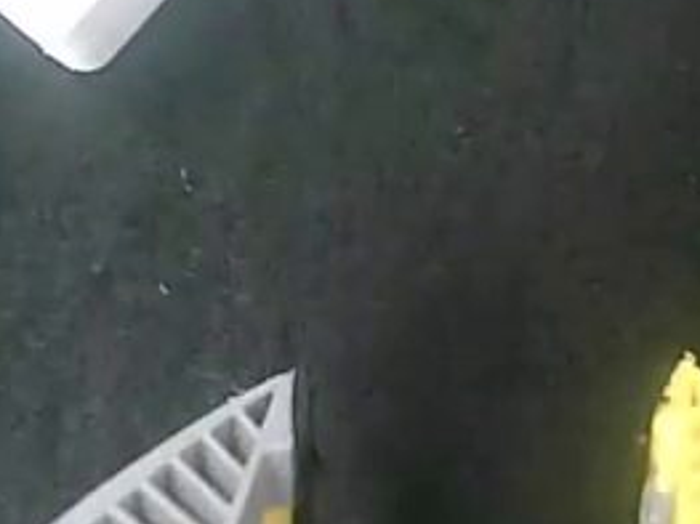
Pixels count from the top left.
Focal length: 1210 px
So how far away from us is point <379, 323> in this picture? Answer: Looks like 148 mm.
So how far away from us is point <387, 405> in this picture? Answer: Looks like 148 mm.
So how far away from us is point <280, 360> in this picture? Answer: Looks like 148 mm.
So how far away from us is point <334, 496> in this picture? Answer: Looks like 147 mm.
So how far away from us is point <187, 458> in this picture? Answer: Looks like 114 mm.
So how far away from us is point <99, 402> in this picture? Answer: Looks like 149 mm.
